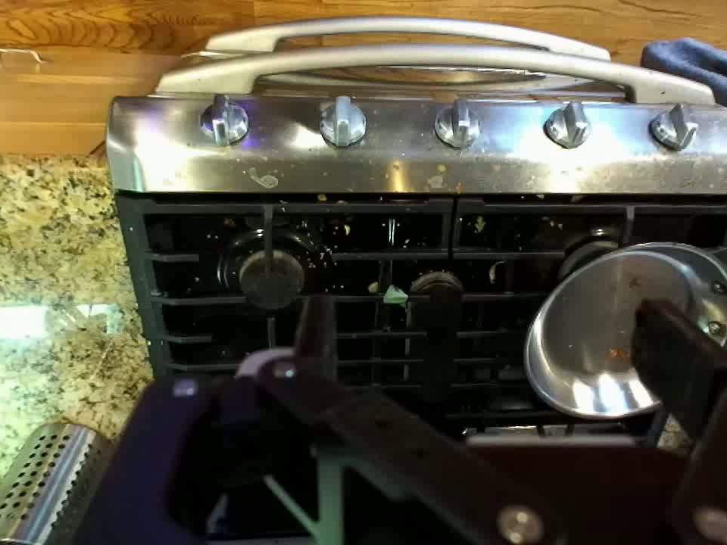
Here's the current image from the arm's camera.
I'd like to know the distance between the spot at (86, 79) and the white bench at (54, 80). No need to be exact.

The camera can't see the white bench from here.

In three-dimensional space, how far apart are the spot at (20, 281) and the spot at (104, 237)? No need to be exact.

12 centimeters.

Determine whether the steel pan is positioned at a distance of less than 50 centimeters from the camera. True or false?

False.

